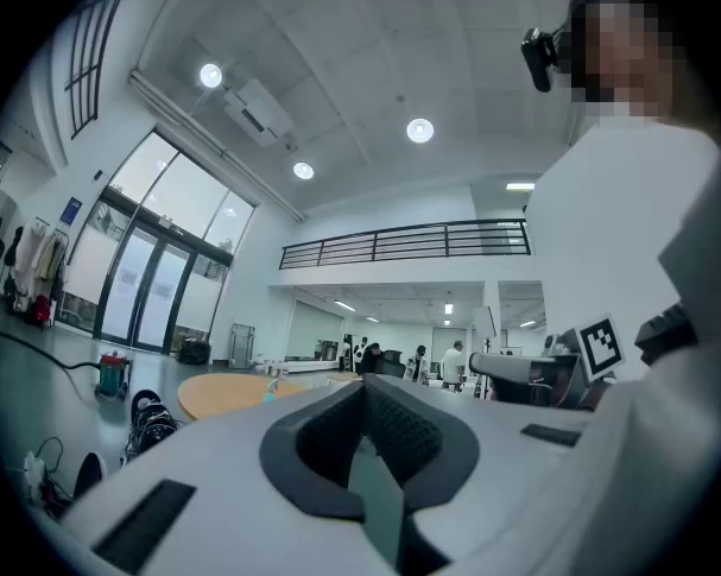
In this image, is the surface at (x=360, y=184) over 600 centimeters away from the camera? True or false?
false
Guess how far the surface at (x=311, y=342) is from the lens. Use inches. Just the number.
251.0
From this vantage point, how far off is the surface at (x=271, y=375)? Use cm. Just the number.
407.5
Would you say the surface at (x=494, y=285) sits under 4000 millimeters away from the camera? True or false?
true
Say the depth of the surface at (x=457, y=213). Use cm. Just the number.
319.2
